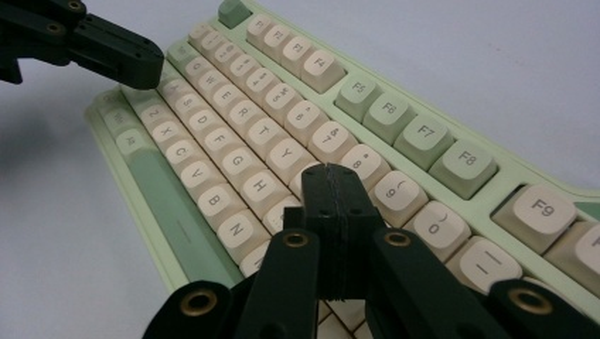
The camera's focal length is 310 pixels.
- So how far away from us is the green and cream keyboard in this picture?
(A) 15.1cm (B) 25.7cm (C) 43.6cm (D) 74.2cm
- A
